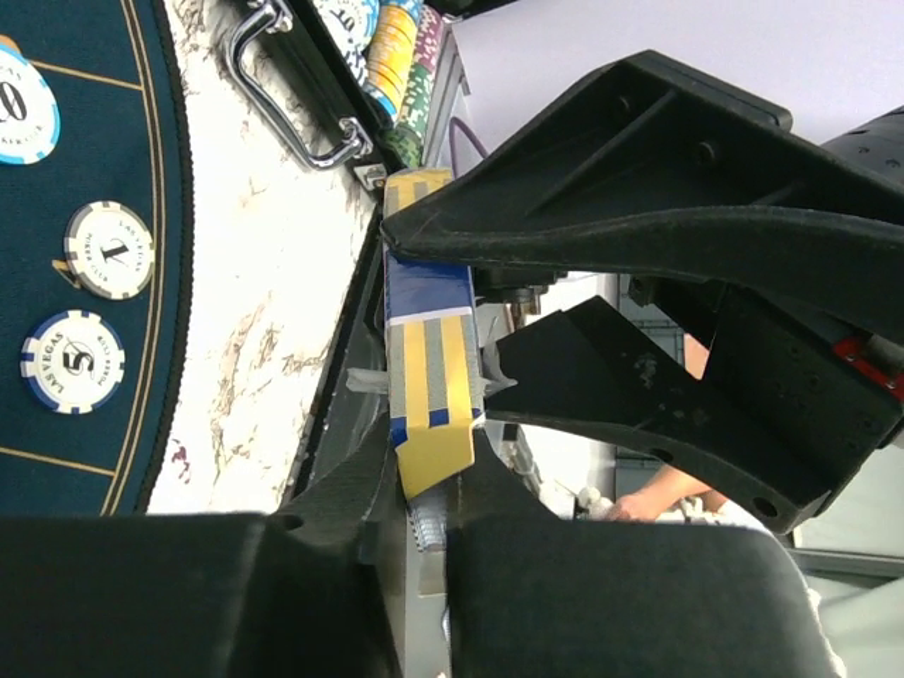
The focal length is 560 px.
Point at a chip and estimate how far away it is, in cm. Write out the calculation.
Position in the image: (74, 356)
Endpoints: (45, 322), (103, 403)
Size in the image = √((103 - 45)² + (403 - 322)²) = 100 px
Real size ≈ 3.8 cm
Distance = focal length · real size / size in the image = 560 · 3.8 / 100 = 21.3 cm
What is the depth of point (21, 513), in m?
0.200
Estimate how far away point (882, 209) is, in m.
0.106
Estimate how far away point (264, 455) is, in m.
0.335
